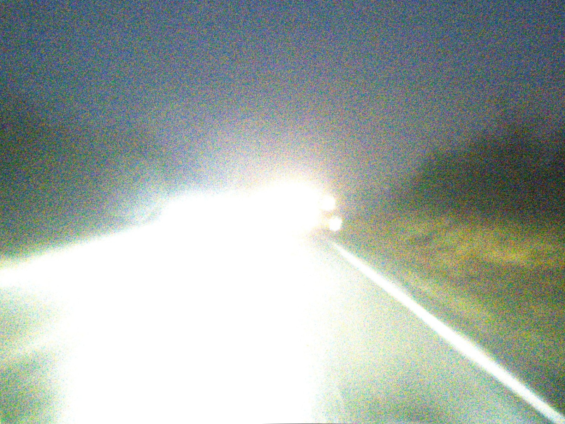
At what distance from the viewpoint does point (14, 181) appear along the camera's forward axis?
2329 cm

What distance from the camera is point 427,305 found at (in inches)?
372

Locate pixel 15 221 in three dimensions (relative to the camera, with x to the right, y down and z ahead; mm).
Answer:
(-9861, 331, 21514)

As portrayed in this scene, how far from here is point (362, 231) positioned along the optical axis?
41.1m

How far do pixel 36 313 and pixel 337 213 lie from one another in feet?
119

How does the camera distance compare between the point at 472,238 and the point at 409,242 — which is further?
the point at 409,242

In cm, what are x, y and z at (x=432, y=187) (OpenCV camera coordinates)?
(852, -132, 3202)

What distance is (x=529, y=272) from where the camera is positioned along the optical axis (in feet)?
43.5

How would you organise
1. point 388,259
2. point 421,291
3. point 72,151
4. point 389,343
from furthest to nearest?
point 72,151 > point 388,259 > point 421,291 > point 389,343

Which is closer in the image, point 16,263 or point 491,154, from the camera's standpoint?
point 16,263

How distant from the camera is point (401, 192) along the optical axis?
122 feet

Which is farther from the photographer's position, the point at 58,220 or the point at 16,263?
the point at 58,220

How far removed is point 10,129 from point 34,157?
68.2 inches

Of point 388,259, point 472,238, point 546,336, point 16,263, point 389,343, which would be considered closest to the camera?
point 389,343

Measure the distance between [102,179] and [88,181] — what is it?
2602 millimetres

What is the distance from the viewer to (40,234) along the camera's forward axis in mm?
22156

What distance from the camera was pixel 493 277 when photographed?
13684mm

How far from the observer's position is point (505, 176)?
20.4 meters

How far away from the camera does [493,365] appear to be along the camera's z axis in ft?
19.2

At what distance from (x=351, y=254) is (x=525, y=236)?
5.97 meters

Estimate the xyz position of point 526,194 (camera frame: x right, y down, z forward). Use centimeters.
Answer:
(813, -56, 1865)

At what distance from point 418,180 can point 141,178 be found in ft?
62.3

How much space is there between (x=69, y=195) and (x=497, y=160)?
19470 millimetres
